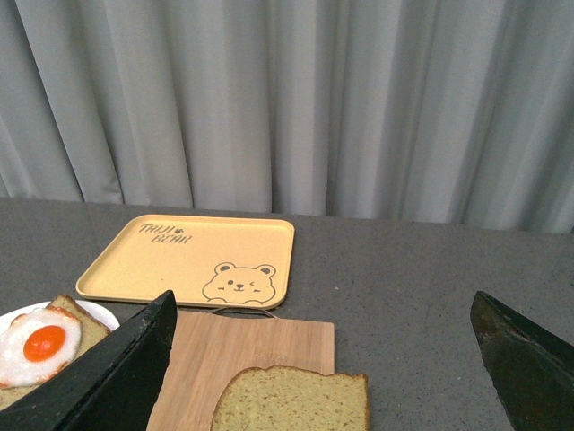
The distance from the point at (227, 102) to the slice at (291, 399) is 467 millimeters.
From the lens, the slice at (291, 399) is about 350 millimeters away.
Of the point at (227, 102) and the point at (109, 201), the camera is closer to the point at (227, 102).
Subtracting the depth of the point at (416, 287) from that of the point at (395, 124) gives 105 millimeters.
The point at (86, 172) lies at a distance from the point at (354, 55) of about 560 millimeters.
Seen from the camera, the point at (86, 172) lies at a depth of 712 millimeters.
